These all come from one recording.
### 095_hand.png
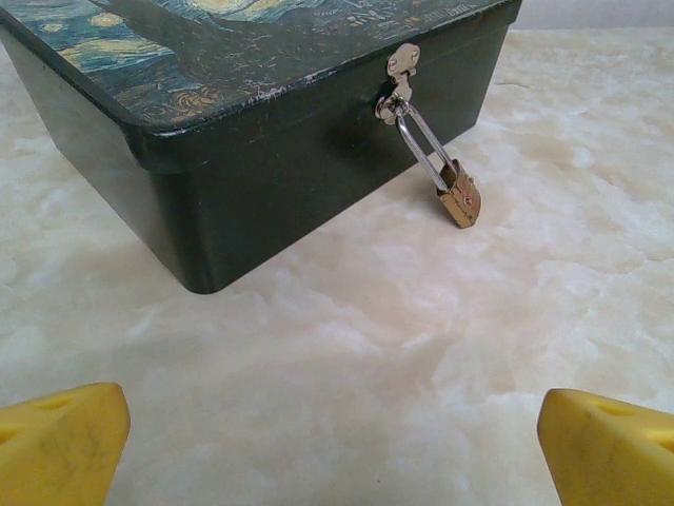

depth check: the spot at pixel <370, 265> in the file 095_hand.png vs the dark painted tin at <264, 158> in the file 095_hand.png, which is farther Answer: the spot at pixel <370, 265> in the file 095_hand.png
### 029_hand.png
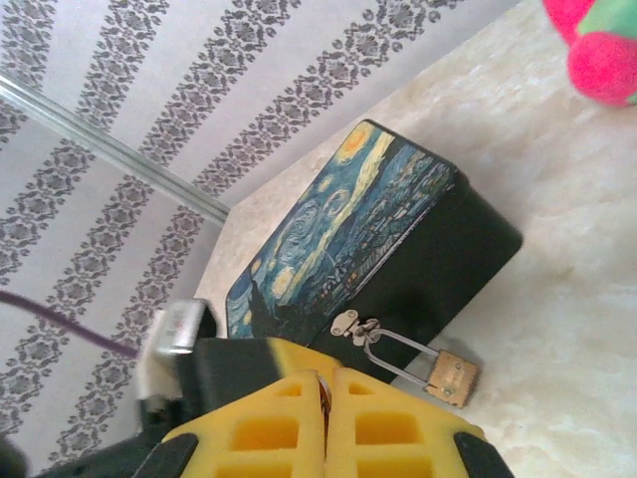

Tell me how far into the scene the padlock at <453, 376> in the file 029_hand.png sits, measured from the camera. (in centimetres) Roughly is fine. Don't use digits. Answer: twenty-five centimetres
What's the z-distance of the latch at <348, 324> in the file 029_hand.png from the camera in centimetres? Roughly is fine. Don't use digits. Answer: twenty-six centimetres
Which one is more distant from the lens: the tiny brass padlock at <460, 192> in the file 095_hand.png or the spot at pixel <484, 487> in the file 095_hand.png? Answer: the tiny brass padlock at <460, 192> in the file 095_hand.png
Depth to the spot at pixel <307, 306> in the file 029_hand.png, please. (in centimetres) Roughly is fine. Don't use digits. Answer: twenty-nine centimetres
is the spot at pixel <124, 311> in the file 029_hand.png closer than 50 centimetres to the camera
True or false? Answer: false
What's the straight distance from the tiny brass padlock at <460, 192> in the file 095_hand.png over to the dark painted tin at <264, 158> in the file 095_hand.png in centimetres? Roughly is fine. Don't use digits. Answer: eleven centimetres
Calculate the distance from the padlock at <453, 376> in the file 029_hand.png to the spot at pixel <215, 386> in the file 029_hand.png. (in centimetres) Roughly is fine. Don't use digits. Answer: sixteen centimetres
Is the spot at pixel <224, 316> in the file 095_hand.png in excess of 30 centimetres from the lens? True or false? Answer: false
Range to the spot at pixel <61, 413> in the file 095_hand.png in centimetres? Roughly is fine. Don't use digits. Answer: seven centimetres
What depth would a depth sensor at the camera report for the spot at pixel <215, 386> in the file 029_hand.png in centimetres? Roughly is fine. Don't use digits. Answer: sixteen centimetres
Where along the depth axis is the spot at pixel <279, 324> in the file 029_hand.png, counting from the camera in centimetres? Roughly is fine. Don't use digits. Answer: thirty-one centimetres
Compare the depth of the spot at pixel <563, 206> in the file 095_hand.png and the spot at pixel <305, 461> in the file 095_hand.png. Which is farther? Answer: the spot at pixel <563, 206> in the file 095_hand.png
